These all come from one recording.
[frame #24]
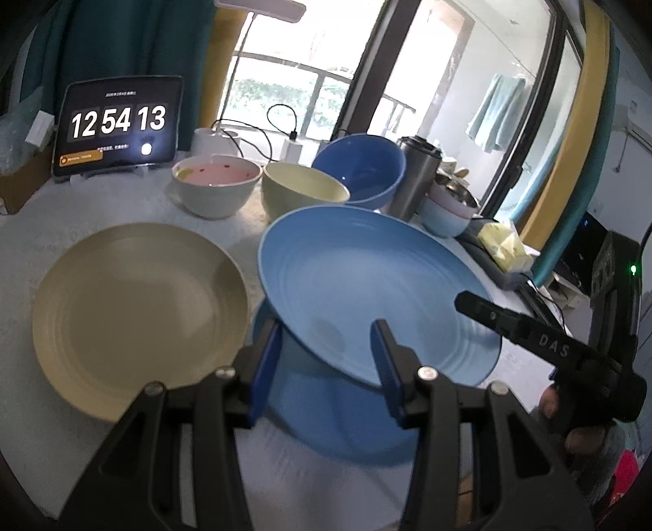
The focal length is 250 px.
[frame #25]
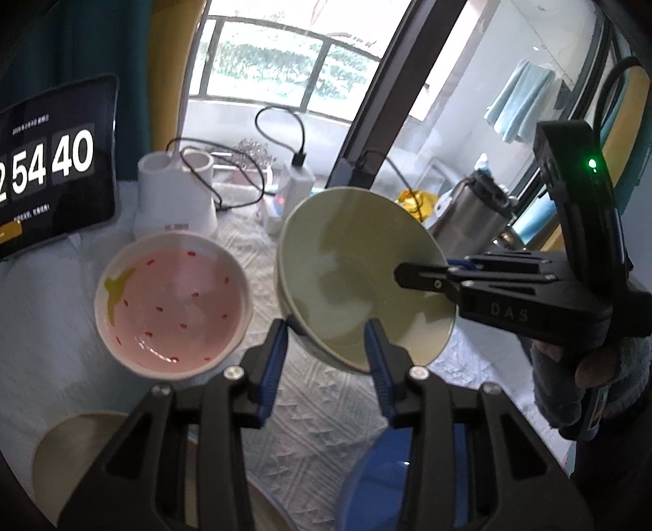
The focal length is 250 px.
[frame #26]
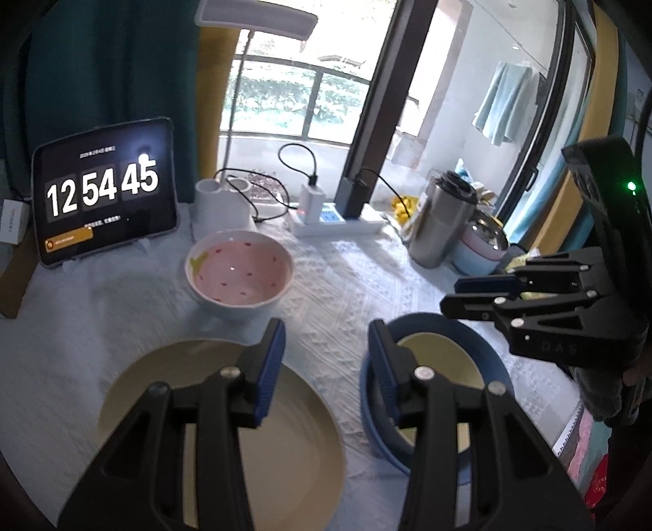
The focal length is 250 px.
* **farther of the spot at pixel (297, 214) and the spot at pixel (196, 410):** The spot at pixel (297, 214).
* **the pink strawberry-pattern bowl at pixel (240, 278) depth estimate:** 30.2 centimetres.
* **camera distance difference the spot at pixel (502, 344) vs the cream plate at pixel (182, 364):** 14.2 centimetres.
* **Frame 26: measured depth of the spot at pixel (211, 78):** 25.2 centimetres.
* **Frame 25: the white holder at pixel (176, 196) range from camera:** 22.7 centimetres.
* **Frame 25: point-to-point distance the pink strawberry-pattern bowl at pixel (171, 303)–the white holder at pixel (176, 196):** 11.6 centimetres.
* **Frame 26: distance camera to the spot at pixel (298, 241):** 39.9 centimetres.
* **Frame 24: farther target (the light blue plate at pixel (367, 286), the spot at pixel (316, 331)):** The light blue plate at pixel (367, 286).
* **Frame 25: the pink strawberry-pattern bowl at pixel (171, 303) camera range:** 18.8 centimetres.
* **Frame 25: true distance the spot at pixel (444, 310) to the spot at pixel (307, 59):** 188.6 centimetres.
